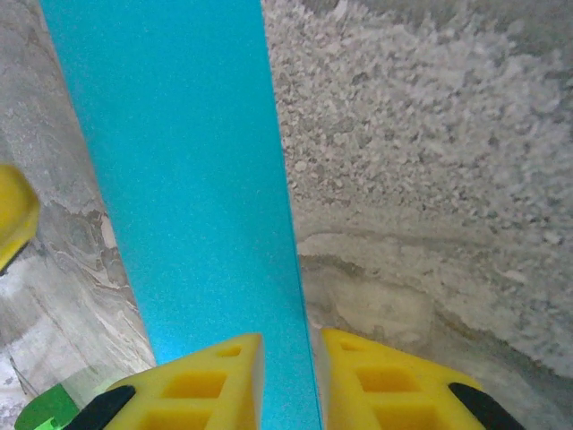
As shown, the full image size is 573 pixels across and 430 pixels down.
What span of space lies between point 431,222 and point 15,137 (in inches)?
9.43

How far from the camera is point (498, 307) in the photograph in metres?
0.065

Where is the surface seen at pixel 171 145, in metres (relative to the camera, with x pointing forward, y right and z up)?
(0.111, -0.037, 0.022)

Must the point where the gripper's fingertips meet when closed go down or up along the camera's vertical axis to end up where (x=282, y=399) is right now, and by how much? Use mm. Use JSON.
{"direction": "down", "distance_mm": 28}

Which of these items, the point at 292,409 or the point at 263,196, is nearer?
the point at 263,196

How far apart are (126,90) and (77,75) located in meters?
0.035

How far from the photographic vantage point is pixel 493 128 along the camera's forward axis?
0.185 ft

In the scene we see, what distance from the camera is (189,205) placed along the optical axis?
0.380ft

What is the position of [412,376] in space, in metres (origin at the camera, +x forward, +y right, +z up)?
(0.068, 0.024, -0.031)

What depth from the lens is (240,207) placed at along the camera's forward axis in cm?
10.1

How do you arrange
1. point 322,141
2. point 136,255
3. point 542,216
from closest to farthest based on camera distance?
1. point 542,216
2. point 322,141
3. point 136,255

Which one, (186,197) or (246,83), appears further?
(186,197)

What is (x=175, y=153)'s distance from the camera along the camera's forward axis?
111mm

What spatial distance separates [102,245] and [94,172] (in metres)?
0.041

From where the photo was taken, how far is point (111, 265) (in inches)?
6.94

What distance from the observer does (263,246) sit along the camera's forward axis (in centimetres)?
10.0

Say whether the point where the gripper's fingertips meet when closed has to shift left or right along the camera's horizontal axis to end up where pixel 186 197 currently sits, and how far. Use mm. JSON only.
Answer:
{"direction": "left", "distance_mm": 34}

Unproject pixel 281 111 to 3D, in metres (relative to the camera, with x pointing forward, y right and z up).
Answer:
(0.081, -0.001, 0.024)

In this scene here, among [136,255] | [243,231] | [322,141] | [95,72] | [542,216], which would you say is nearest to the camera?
[542,216]

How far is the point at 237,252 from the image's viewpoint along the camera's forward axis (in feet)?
0.355

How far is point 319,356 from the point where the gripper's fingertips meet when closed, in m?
0.009

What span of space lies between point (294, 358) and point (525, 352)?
64mm

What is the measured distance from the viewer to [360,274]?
0.271ft

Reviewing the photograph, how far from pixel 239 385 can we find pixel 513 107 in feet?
0.218

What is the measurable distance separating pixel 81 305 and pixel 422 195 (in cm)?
24.2

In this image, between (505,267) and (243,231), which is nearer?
(505,267)

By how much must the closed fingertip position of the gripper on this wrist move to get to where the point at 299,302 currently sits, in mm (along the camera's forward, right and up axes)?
(5, 2, 11)
